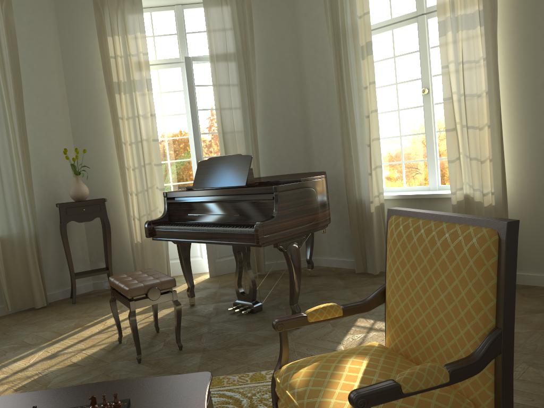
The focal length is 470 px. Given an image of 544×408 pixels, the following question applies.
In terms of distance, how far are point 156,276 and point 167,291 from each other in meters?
0.14

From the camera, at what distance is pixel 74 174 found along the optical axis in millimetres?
5338

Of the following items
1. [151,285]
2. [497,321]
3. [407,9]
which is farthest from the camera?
[407,9]

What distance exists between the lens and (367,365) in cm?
166

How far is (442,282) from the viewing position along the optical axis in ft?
5.29

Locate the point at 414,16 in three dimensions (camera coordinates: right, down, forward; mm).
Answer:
(1501, -1978, 4977)

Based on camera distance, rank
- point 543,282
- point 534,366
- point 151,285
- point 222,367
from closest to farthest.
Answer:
point 534,366 < point 222,367 < point 151,285 < point 543,282

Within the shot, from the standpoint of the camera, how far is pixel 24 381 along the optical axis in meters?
3.27

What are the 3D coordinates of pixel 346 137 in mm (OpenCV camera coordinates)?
(817, -730, 5155)

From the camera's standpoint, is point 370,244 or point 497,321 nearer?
point 497,321

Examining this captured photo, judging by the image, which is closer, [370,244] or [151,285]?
[151,285]

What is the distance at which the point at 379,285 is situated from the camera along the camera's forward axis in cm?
476

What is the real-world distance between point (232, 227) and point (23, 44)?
11.4ft

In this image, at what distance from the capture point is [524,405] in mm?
2362

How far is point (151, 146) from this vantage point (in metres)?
5.59

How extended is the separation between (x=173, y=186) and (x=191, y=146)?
560 millimetres

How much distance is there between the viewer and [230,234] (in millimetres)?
3667

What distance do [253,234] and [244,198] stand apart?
42 centimetres

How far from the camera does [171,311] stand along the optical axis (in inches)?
180

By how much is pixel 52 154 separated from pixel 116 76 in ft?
3.83

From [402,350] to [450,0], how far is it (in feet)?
11.7

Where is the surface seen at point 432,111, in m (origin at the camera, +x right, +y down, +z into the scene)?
(1.69, -0.98, 4.96)

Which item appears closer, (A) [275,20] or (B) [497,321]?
(B) [497,321]
